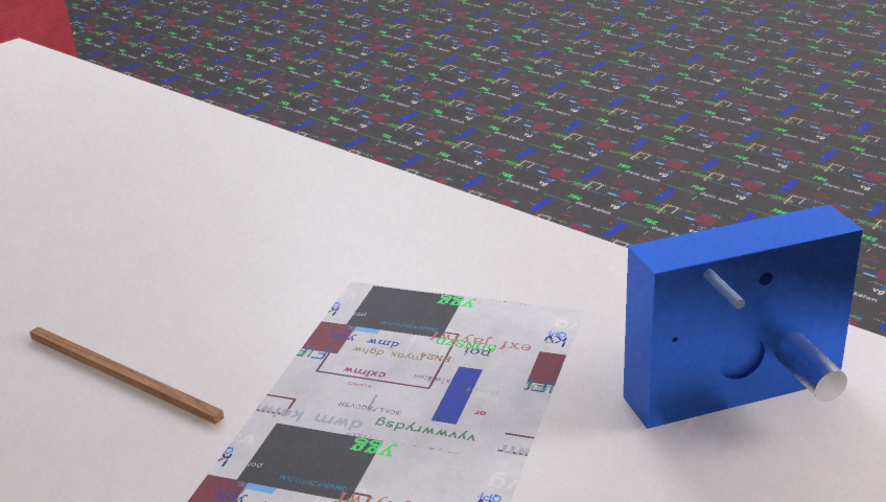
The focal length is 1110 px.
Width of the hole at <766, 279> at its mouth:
0.010 metres
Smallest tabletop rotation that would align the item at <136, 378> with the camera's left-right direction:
35 degrees
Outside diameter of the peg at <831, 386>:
0.025 metres
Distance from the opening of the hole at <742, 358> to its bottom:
0.004 metres
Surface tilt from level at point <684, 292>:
90 degrees
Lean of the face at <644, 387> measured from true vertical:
0 degrees
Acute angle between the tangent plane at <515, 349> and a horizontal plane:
0 degrees
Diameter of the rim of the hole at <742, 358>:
0.035 metres
